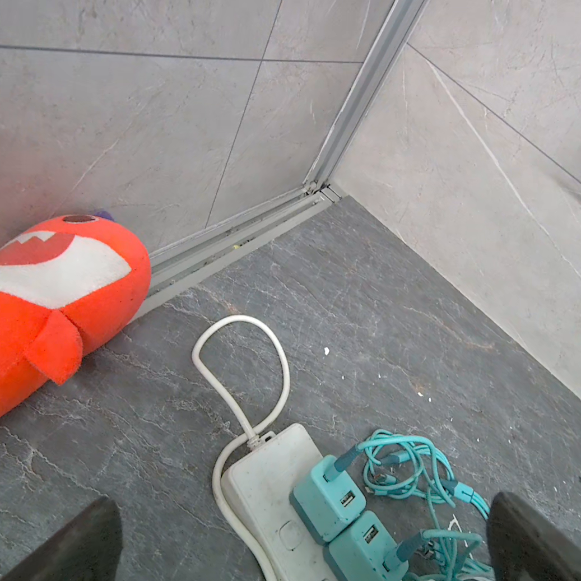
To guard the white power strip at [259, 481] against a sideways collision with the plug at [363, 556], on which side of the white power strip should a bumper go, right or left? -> right
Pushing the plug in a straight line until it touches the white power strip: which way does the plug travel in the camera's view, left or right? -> left
